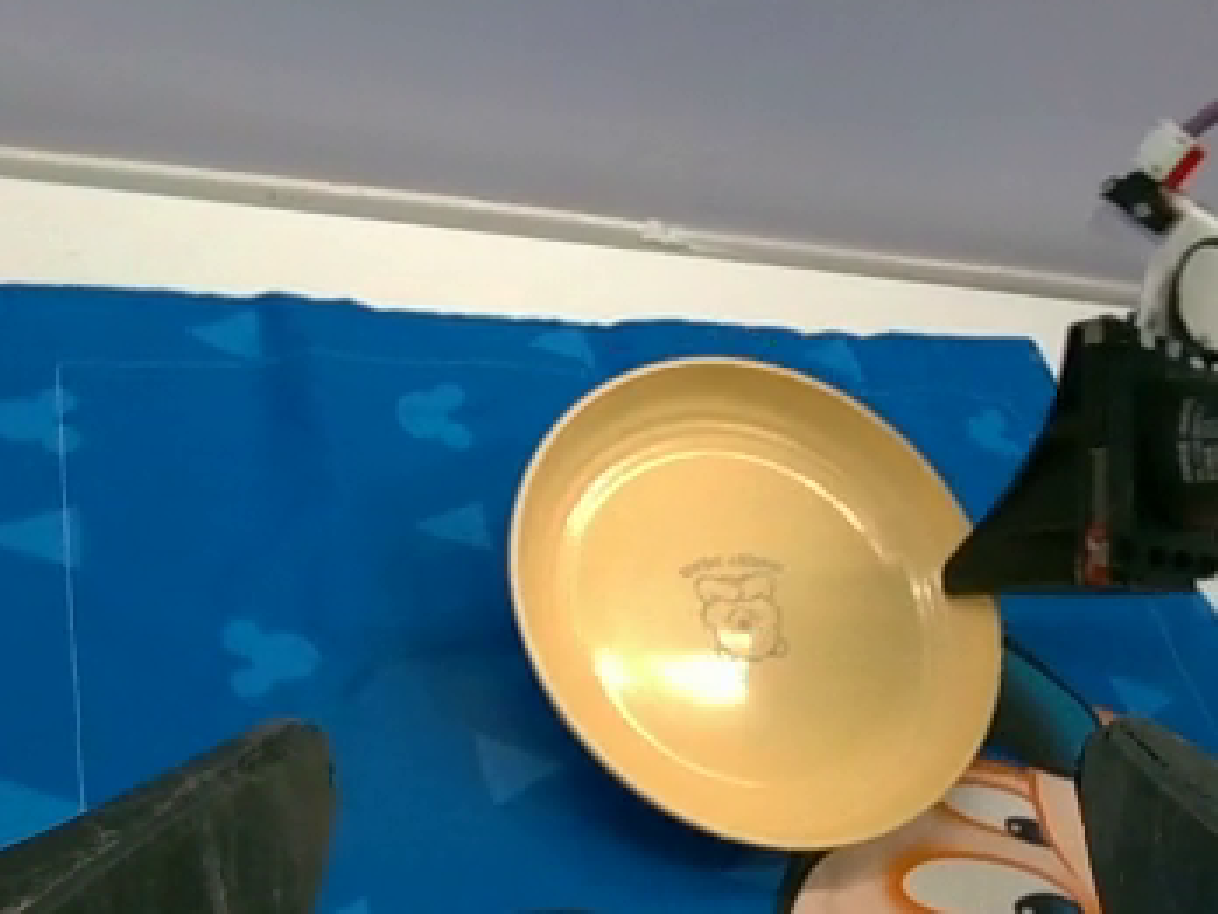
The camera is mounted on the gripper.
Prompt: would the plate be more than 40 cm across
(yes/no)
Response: no

